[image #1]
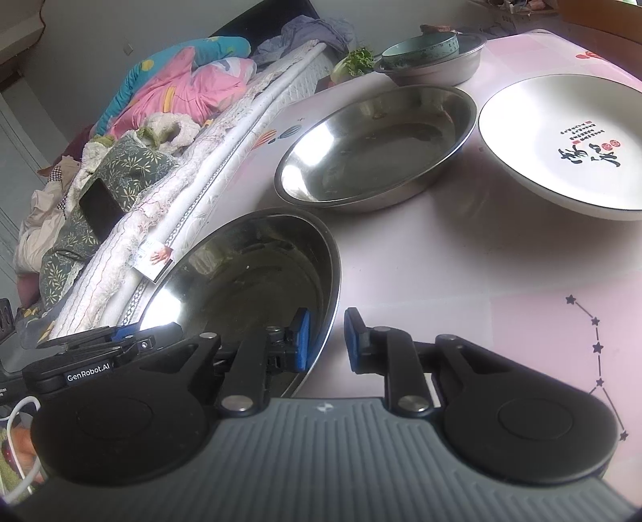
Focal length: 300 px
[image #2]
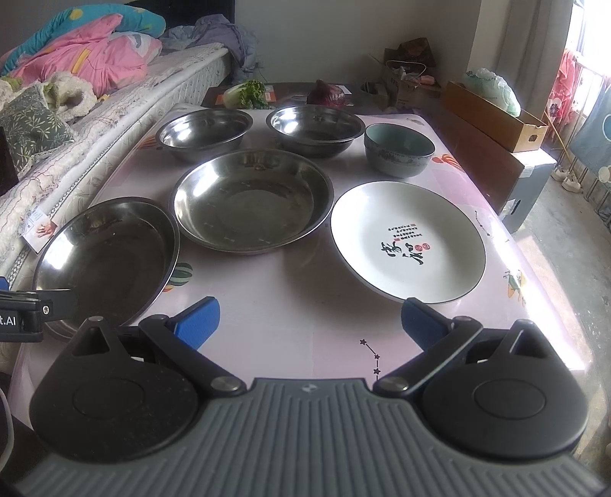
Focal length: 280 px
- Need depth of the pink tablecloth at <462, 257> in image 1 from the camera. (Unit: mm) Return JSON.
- {"estimate_mm": 168}
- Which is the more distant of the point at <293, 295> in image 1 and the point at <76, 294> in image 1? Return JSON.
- {"estimate": "point at <76, 294> in image 1"}
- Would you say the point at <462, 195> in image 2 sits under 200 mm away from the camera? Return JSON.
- {"estimate": false}
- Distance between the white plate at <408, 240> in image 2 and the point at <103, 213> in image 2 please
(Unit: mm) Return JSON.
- {"estimate_mm": 386}
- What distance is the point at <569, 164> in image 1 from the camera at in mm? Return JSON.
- {"estimate_mm": 155}
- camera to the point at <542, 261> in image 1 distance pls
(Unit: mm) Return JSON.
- {"estimate_mm": 136}
